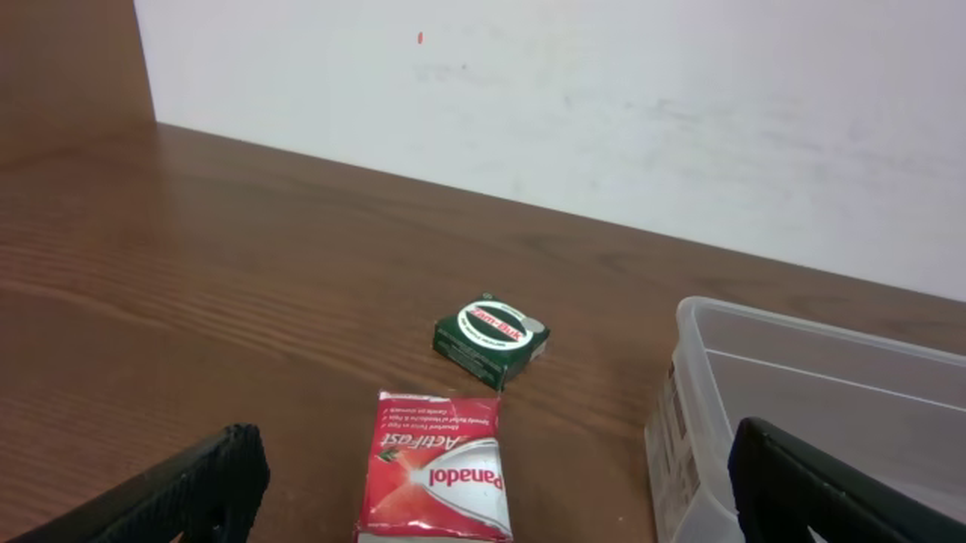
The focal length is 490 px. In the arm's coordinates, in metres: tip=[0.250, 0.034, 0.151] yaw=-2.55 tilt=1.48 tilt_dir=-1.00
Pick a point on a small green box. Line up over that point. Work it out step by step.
Small green box: pixel (491, 338)
Where the gripper would land: below the image
Offset right in the image ≈ 0.029 m
Offset up in the image ≈ 0.206 m
Image right, in the arm's axes = (cos(yaw), sin(yaw)) = (cos(-2.55), sin(-2.55)) = (-0.830, -0.558)
Image up, in the arm's axes = (-sin(yaw), cos(yaw)) = (0.558, -0.830)
Move = offset right × image right + offset up × image up = 0.029 × (-0.830, -0.558) + 0.206 × (0.558, -0.830) = (0.091, -0.187) m
New position = tip + move = (0.250, 0.034) + (0.091, -0.187) = (0.341, -0.153) m
Length of the move = √(0.091² + (-0.187)²) = 0.208 m
Lined up before moving (within 0.02 m)? 0.208 ≥ 0.02, so no
